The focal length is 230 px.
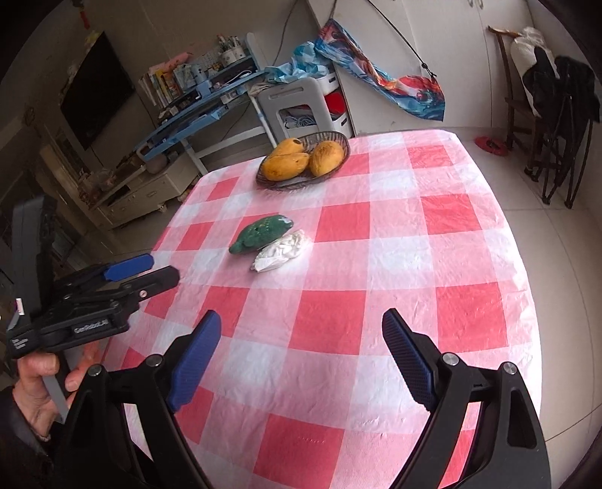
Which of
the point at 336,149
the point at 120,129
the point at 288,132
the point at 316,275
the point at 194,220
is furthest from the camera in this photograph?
the point at 120,129

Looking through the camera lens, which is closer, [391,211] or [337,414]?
[337,414]

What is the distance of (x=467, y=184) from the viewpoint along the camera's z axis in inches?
8.01

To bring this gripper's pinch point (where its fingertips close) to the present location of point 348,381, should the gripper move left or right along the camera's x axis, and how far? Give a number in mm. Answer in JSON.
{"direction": "right", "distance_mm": 31}

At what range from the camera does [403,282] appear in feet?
0.561

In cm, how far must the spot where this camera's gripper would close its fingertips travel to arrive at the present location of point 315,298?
6.5

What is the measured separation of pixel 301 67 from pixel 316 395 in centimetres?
117.2

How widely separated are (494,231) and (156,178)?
1750mm

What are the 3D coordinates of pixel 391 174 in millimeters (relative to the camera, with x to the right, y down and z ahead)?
(112, -97, 259)

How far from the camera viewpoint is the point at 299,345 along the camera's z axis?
0.170 m

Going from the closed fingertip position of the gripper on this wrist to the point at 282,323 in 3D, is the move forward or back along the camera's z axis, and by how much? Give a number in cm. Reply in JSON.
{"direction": "forward", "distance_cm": 5.8}

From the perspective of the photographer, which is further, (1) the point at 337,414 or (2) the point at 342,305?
(2) the point at 342,305

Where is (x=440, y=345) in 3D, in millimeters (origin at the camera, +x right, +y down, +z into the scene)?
(95, 63, 128)

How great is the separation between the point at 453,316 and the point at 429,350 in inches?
3.33

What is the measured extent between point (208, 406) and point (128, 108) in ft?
7.237

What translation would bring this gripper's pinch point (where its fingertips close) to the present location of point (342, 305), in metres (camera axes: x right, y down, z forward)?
(0.032, 0.006, 0.050)

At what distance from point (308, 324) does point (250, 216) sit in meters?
0.182

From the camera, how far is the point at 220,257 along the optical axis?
27.4 cm

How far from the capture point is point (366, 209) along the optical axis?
237mm

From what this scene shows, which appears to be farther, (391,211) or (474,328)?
(391,211)

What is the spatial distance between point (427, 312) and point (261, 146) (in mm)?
1579

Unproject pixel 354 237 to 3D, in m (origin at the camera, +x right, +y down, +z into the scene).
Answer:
(0.052, -0.015, 0.220)

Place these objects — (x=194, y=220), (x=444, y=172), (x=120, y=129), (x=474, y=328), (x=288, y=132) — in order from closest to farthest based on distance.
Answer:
1. (x=474, y=328)
2. (x=444, y=172)
3. (x=194, y=220)
4. (x=288, y=132)
5. (x=120, y=129)

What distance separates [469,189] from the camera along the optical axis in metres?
0.198

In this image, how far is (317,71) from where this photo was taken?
2.630ft

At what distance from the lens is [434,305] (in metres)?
0.148

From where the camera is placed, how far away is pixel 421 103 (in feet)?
2.623
